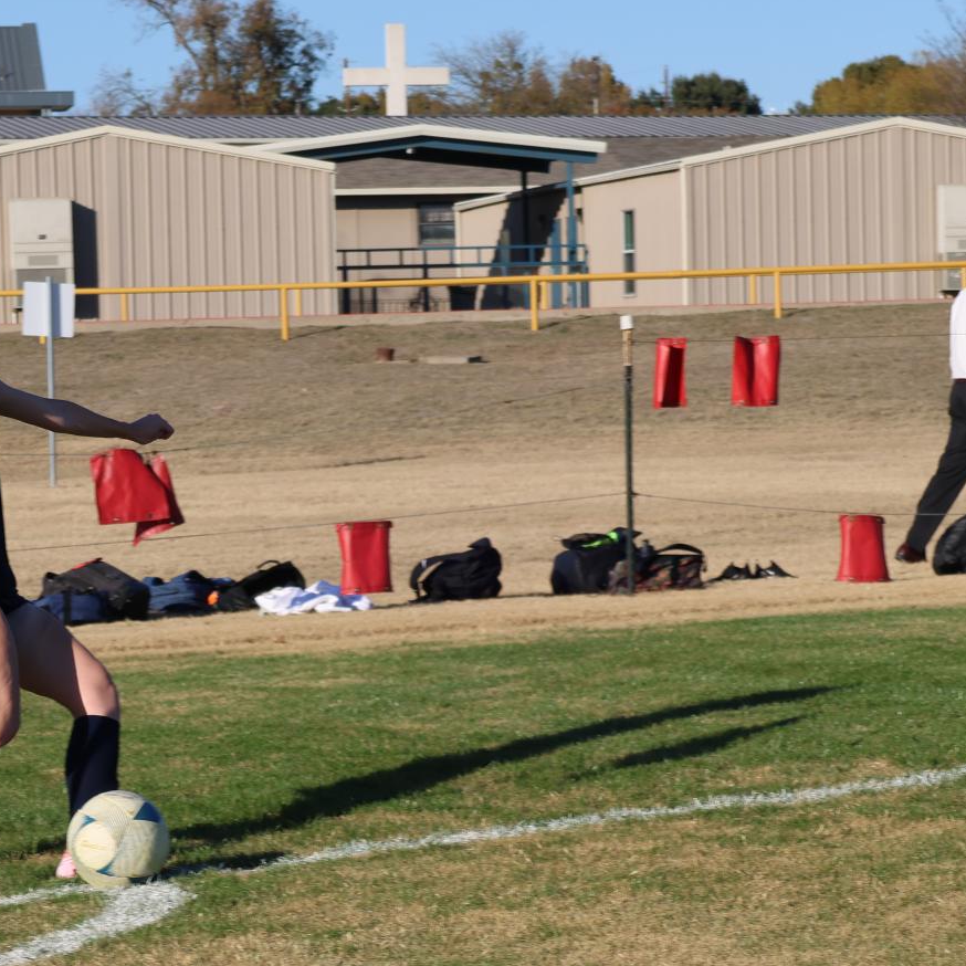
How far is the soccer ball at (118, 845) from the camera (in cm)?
674.6
